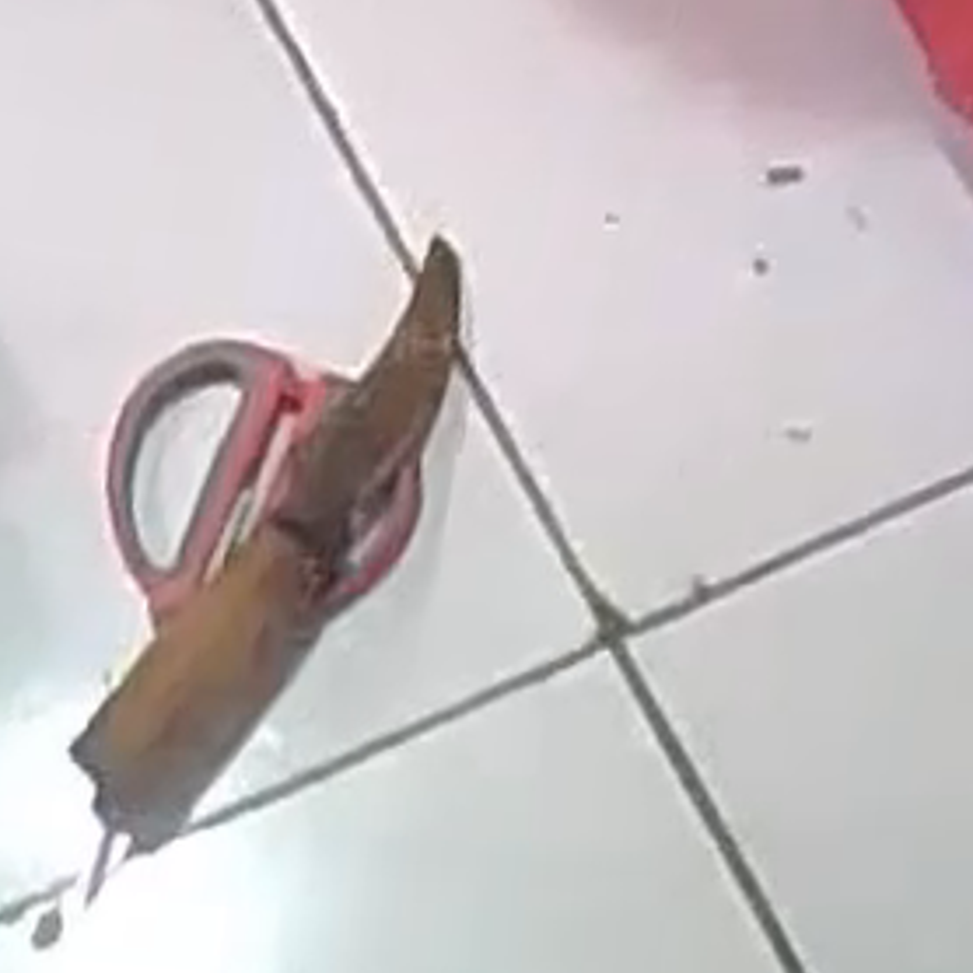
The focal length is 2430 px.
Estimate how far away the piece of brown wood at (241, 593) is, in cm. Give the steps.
Edges: (463, 313), (97, 827)
True size ≈ 17.4 cm
Size in pixels = √((463 - 97)² + (827 - 313)²) = 631 px
Distance = focal length · true size / size in pixels = 2430 · 17.4 / 631 = 67.0 cm
